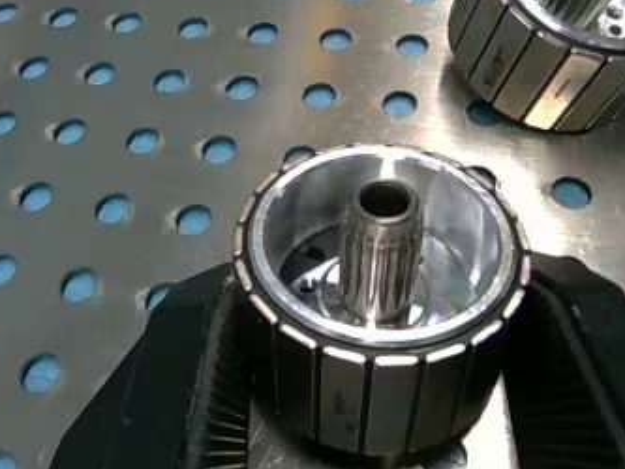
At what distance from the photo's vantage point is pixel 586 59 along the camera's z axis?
12.1 centimetres

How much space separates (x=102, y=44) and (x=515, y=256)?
0.344 ft

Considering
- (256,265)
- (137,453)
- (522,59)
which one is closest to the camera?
(137,453)

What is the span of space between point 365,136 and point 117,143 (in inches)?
1.90

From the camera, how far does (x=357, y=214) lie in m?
0.095

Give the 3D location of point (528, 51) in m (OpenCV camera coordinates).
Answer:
(0.037, -0.031, 0.125)

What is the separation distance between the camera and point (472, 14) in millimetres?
134

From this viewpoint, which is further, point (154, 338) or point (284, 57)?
point (284, 57)

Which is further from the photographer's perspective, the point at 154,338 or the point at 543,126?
the point at 543,126

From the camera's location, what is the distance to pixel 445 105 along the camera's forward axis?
145 mm

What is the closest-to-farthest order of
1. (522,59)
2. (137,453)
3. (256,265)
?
(137,453), (256,265), (522,59)

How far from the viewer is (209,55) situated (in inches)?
6.11

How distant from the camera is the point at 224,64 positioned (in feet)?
0.503

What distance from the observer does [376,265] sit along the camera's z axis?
9.3cm

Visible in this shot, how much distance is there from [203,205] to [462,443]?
0.200 ft

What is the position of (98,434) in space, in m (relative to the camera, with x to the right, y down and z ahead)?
(-0.021, 0.019, 0.073)

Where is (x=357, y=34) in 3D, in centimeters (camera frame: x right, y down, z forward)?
(1.0, -4.3, 15.7)

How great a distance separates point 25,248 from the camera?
0.432 ft

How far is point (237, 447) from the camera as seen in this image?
0.314 feet

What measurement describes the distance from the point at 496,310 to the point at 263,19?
9.4cm

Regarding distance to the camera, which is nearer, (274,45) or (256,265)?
(256,265)

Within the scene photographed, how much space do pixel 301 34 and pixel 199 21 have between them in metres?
0.024

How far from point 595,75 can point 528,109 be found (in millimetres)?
15
